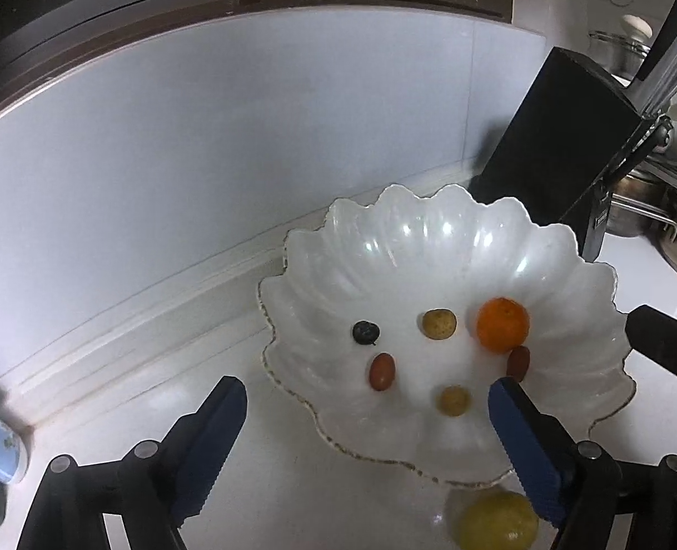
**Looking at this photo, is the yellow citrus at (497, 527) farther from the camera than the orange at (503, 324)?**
no

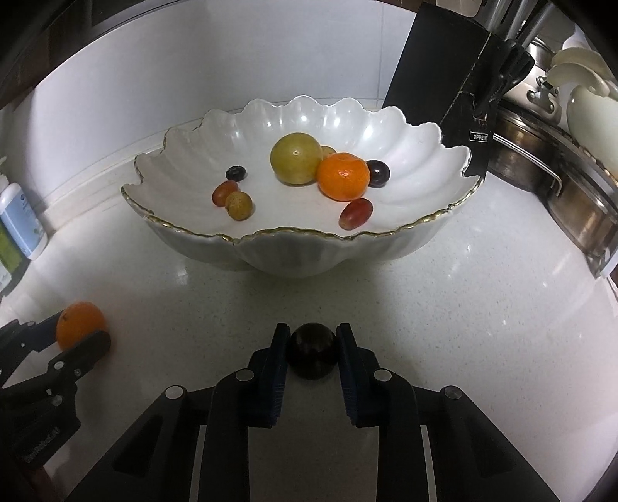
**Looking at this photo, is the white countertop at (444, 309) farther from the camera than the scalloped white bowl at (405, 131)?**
no

